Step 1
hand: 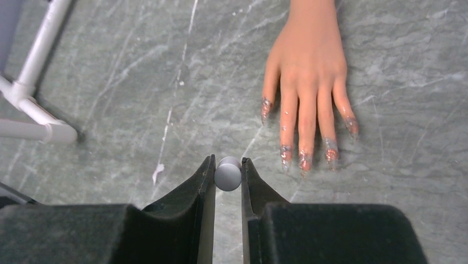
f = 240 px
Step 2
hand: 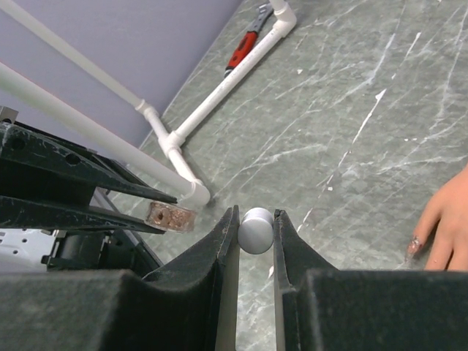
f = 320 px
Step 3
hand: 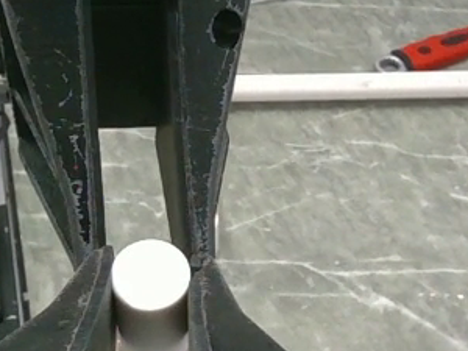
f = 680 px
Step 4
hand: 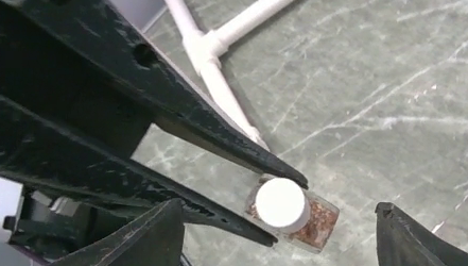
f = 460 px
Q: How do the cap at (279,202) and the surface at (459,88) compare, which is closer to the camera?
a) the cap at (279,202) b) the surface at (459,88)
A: a)
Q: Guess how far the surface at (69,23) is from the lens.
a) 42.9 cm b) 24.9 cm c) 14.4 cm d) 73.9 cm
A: c)
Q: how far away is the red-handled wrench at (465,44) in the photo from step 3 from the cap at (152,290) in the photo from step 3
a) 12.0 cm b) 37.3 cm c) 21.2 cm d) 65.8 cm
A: d)
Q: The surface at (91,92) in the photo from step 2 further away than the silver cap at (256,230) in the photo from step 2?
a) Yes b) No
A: a)
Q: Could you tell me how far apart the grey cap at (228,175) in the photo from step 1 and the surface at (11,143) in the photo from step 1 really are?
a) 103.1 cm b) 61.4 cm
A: b)
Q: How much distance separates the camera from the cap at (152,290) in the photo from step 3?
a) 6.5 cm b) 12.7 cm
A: b)
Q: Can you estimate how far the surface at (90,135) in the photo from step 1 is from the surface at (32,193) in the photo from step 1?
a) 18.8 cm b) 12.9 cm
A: a)
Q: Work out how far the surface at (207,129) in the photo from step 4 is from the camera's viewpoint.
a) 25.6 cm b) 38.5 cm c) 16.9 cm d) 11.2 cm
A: c)
